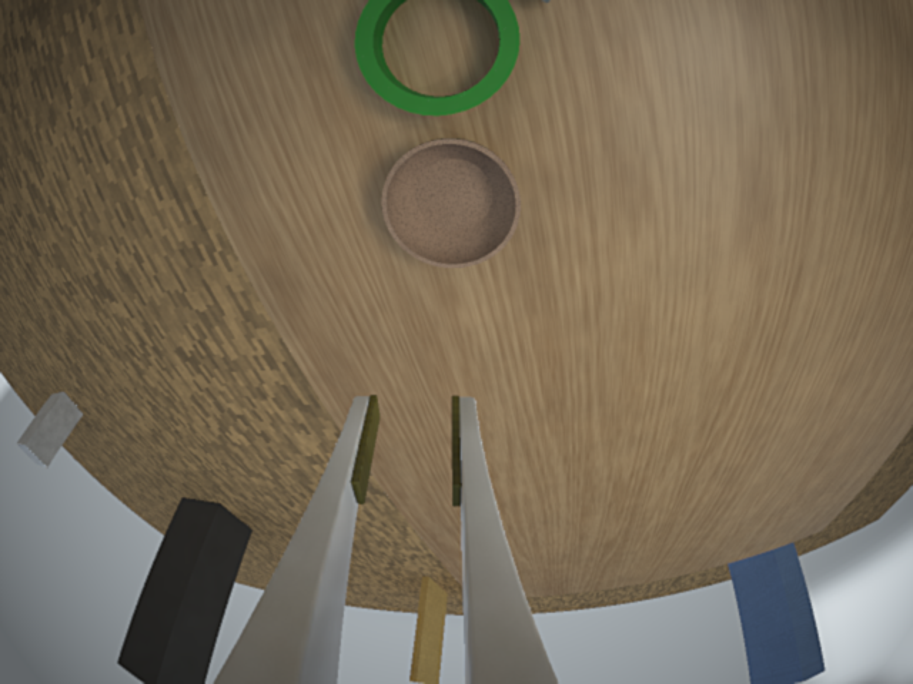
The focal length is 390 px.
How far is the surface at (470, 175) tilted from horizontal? Roughly 0 deg
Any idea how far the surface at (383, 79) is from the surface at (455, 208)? Roughly 11 cm
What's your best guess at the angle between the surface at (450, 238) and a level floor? Roughly 38 deg
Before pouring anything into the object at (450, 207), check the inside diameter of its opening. Roughly 9 cm
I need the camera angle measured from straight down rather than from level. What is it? Roughly 39 deg
